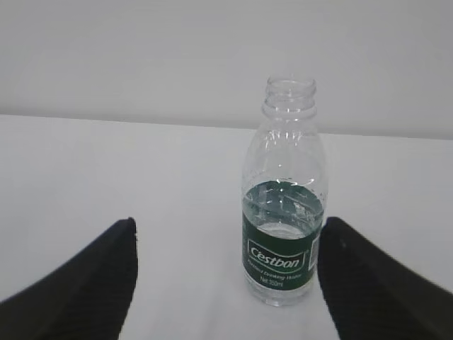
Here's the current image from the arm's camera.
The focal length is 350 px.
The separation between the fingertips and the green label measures 0.13 m.
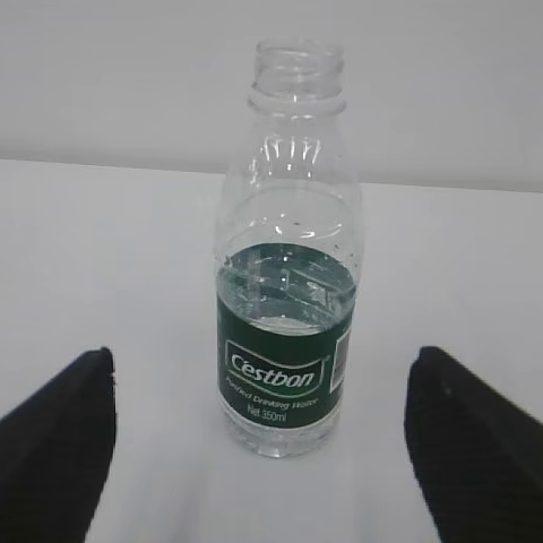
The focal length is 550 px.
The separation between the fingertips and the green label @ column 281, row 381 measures 0.10 m.
